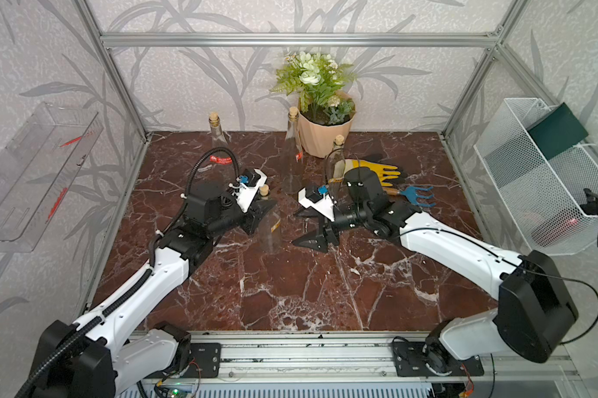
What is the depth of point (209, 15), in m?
0.924
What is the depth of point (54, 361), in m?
0.382
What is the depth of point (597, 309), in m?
0.435
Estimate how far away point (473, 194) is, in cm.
111.2
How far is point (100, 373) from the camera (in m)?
0.397
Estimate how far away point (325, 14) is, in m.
0.930
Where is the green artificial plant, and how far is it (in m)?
(319, 81), 0.963 m
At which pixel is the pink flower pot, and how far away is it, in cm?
(317, 139), 105.7 cm
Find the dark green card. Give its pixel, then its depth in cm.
(559, 130), 74.5 cm
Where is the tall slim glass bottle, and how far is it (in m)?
(292, 158), 0.950 m
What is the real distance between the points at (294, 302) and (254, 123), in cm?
67.1
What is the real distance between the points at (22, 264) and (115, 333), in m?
0.446
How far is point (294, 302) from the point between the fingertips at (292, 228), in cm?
23.0
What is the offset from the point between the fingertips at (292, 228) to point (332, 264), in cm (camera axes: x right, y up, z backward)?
12.0, -13.6, -15.6
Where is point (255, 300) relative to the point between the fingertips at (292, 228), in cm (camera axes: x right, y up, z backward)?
-9.3, -21.0, -9.5
